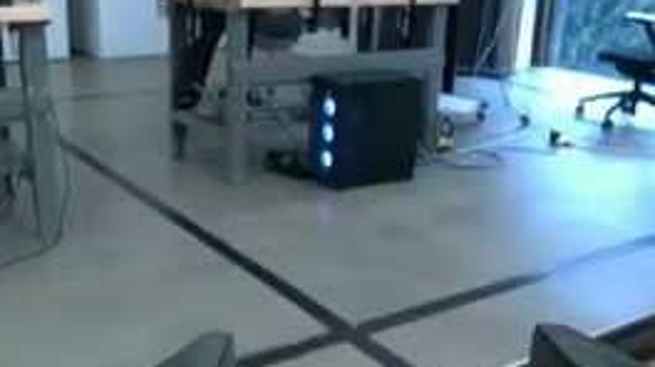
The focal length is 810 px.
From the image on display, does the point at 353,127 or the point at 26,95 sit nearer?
the point at 26,95

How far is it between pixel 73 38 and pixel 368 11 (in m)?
3.032

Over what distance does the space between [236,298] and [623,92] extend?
3.707m

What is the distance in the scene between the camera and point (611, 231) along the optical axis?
327.2 cm

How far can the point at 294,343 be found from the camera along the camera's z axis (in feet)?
7.410

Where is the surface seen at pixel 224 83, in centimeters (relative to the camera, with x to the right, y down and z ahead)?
(-46.2, -44.3, 359.5)

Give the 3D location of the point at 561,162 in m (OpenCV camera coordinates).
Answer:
(1.226, -0.106, 4.262)

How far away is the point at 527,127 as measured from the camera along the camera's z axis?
4.955 metres

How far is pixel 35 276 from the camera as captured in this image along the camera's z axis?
8.449 ft

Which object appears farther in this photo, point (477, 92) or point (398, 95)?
point (477, 92)

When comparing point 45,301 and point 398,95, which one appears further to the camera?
point 398,95

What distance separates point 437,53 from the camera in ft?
12.584

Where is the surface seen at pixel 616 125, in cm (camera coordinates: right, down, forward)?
(181.2, -36.2, 512.2)

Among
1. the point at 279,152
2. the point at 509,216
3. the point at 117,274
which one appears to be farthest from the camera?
the point at 279,152

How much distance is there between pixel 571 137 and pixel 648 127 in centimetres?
69.4

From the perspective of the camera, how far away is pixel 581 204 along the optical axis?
11.832 feet

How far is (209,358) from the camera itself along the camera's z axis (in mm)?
94

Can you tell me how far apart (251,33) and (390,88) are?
26.70 inches

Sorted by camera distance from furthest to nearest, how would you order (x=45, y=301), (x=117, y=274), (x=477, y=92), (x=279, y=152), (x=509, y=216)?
(x=477, y=92)
(x=279, y=152)
(x=509, y=216)
(x=117, y=274)
(x=45, y=301)

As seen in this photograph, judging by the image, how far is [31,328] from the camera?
224.1 cm

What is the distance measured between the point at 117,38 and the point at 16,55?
336.1 centimetres

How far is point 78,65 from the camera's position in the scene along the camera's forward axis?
5883 millimetres

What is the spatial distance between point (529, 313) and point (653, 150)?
2.439 meters
